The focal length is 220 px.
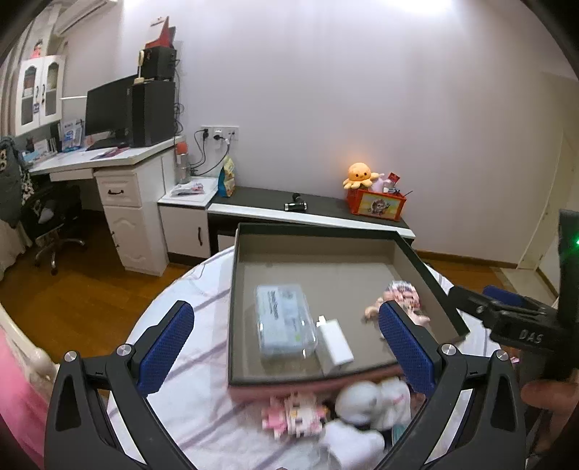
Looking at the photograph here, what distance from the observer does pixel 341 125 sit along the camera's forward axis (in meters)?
1.169

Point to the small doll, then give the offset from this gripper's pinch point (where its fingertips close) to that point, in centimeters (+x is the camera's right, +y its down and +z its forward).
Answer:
(373, 310), offset (11.7, 6.0, 13.2)

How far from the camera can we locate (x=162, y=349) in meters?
0.072

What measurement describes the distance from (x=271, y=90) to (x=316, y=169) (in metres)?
0.557

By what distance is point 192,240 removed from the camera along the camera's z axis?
1185mm

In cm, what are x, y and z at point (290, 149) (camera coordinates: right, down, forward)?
(3.7, -52.7, 126.1)

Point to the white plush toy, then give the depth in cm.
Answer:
[362,416], 13.5 cm

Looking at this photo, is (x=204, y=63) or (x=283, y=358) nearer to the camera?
(x=283, y=358)

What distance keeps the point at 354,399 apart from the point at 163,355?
15.4cm

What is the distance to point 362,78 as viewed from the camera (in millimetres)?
1003

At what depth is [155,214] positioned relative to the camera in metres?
1.049

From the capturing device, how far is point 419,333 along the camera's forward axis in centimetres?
7.3

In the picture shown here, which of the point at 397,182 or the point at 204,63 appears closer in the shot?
the point at 204,63

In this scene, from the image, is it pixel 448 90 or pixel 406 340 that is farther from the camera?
pixel 448 90

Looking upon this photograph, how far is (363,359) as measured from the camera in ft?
0.704

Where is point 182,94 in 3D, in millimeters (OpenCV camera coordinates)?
(-621, -885, 1063)

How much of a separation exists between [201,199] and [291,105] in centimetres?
72.8

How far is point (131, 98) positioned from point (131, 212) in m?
0.604

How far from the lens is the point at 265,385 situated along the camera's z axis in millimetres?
147
